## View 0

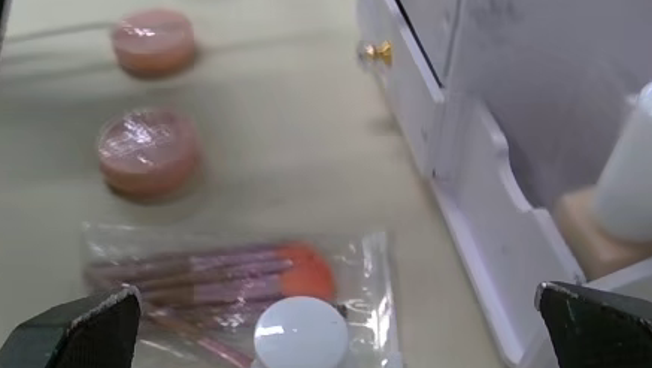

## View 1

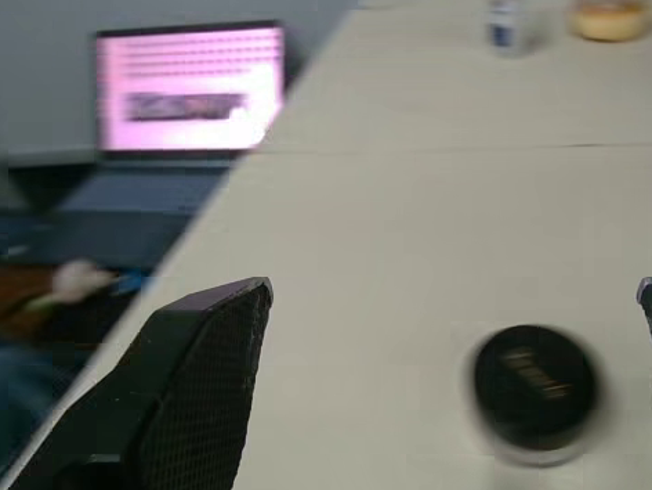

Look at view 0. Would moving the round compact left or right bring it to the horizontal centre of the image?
right
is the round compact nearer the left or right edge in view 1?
right
